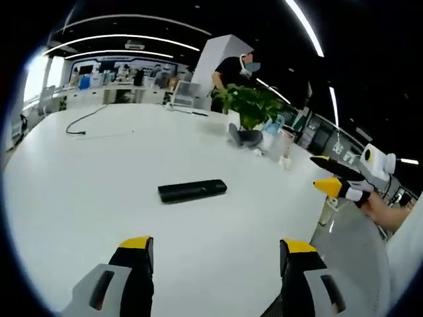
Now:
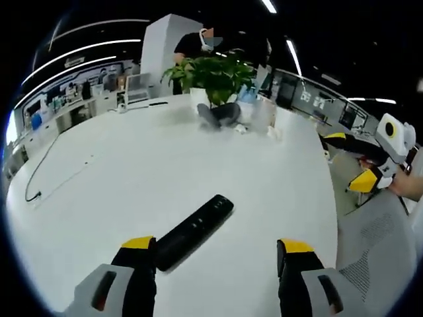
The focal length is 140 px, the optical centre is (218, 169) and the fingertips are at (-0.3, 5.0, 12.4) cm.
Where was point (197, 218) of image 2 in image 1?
[202, 187]
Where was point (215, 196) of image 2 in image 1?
[218, 180]
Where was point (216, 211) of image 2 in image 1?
[215, 189]
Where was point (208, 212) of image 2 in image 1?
[210, 188]
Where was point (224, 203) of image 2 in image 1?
[222, 187]
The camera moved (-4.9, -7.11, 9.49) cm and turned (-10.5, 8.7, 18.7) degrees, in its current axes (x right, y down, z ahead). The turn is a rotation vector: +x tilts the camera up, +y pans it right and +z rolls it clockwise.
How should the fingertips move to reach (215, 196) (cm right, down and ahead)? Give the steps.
Same point in image 1: (218, 180)
Lens distortion: small
Without the rotation = (218, 180) rotated by (10.5, -8.7, -18.7) degrees = (196, 158)
Disparity in y = 158 - 196 = -38 px
Pixels from centre = 158 - 169 = -11 px
Depth = (focal length × move down - pixels from centre × move ahead) / disparity = (140 × (-7.11) - (-11) × 9.49) / (-38) = (-995.4 - (-104.39)) / (-38) = -891.01 / (-38) = 23.4 cm
Right of the camera = (x - centre x) × depth / focal length = (215 - 218) × 23.4 / 140 = -0.5 cm
Down from the camera = (y - centre y) × depth / focal length = (196 - 169) × 23.4 / 140 = 4.5 cm
Offset = (right, down, depth) - fingertips = (-0.5, 4.5, 23.4) - (-0.3, 5.0, 12.4) = (-0.2, -0.5, 11.0) cm
Would the fingertips close on that exact spot? no
